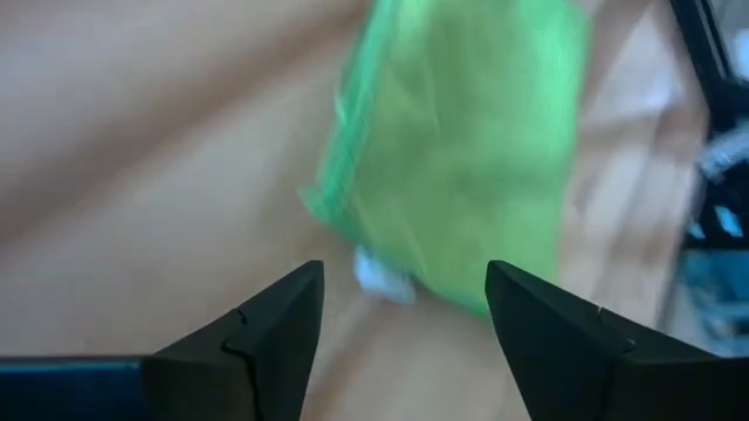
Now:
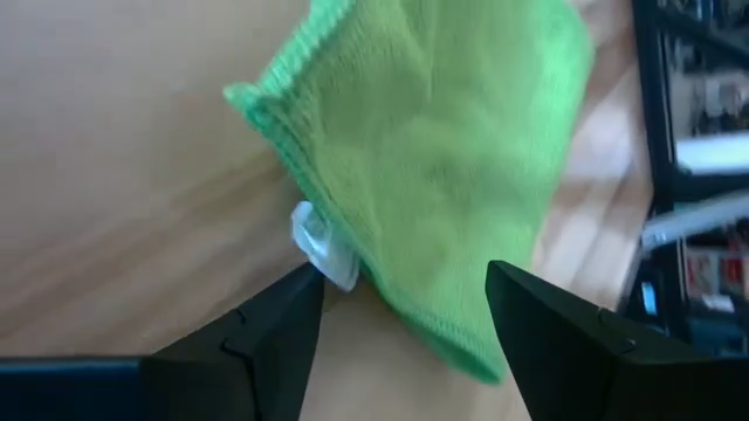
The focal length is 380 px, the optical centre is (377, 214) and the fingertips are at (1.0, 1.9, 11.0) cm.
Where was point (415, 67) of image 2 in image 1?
[420, 124]
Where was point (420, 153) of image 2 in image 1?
[441, 176]
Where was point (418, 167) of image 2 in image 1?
[442, 187]
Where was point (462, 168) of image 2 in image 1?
[479, 174]
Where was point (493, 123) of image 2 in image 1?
[499, 126]
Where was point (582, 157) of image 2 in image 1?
[610, 103]
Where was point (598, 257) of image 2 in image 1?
[650, 192]
